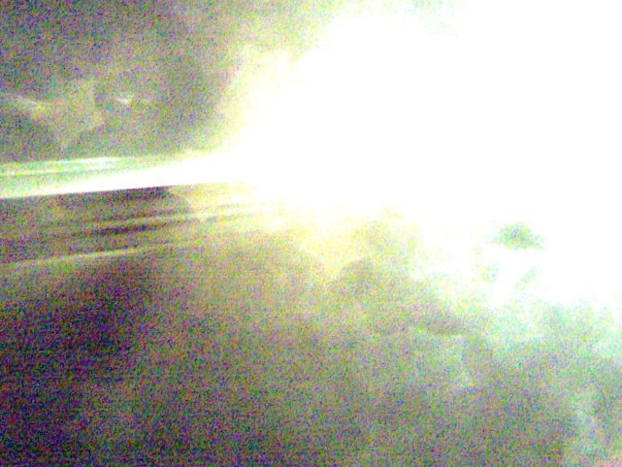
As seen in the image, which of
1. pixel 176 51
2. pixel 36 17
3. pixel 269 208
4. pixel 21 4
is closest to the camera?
pixel 269 208

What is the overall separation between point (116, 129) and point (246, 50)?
9500 mm

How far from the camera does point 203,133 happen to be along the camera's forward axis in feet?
128

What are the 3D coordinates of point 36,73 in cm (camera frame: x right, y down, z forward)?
(-1023, -567, 3485)

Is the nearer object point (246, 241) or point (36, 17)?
point (246, 241)

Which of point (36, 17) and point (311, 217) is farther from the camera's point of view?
point (36, 17)

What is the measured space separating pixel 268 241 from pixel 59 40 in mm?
28769

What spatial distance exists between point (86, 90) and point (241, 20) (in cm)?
1000

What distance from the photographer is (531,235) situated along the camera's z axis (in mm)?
9487

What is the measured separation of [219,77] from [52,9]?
7.88m

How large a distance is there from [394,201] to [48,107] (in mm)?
29146

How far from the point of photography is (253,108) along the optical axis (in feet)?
137

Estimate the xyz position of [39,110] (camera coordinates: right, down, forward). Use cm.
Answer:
(-924, -399, 3200)

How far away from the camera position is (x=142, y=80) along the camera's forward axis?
30.5 meters

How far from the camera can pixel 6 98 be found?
34.4m

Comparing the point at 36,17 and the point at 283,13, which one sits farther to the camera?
the point at 283,13

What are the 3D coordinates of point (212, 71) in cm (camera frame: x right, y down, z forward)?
(-429, -679, 4150)

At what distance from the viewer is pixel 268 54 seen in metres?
47.8

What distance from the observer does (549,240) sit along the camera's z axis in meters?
9.27

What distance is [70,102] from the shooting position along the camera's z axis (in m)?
37.5

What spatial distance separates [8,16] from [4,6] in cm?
155

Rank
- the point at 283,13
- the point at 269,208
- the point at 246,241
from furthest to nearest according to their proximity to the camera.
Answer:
the point at 283,13 → the point at 246,241 → the point at 269,208

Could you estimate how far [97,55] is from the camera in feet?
110
